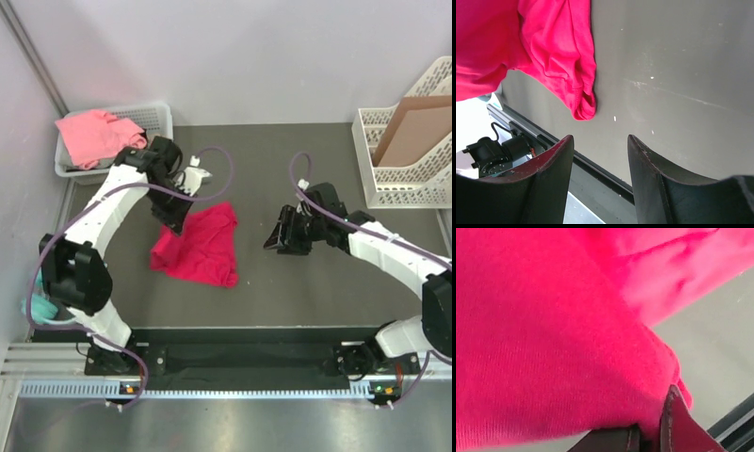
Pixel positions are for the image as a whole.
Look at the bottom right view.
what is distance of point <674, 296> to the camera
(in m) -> 0.273 metres.
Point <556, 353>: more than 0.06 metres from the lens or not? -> Yes.
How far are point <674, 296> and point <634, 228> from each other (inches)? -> 2.5 inches.
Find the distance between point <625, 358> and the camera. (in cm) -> 11.2 centimetres.
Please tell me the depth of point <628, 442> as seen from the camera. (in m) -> 0.089 metres.
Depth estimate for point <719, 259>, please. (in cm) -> 25.3 centimetres.
